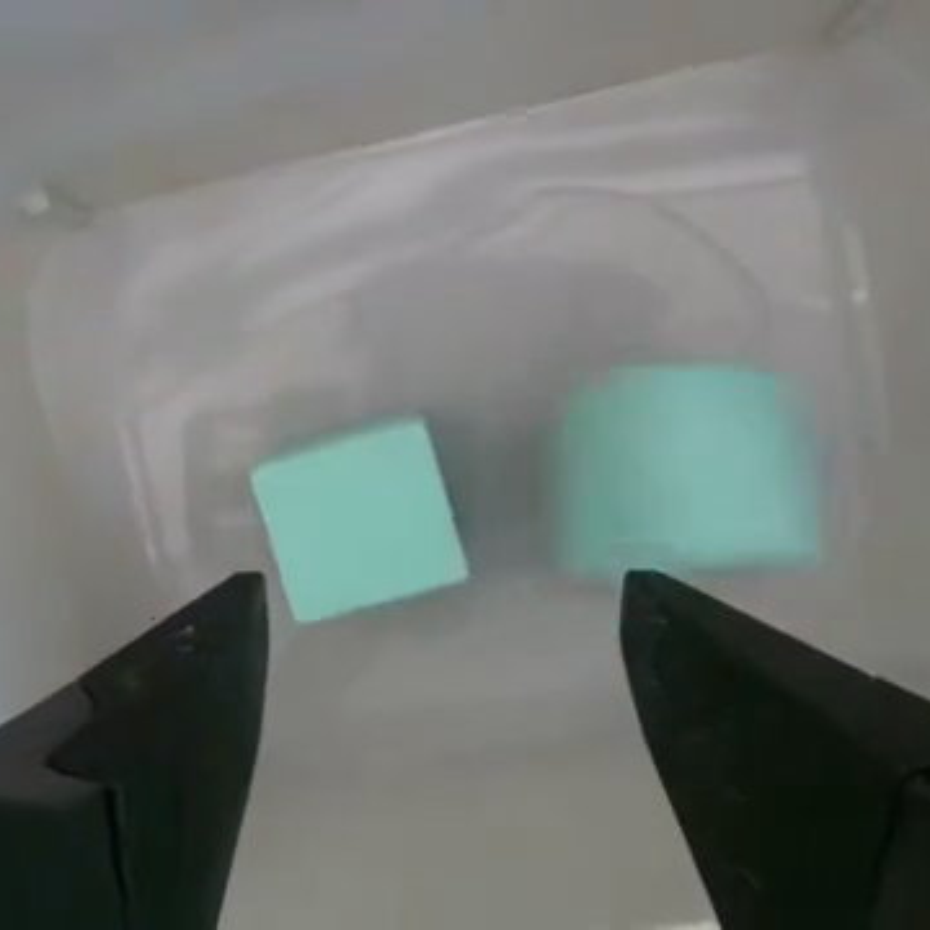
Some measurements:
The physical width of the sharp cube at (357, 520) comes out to 3.2 cm.
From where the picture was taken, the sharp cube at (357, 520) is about 14.0 cm away.
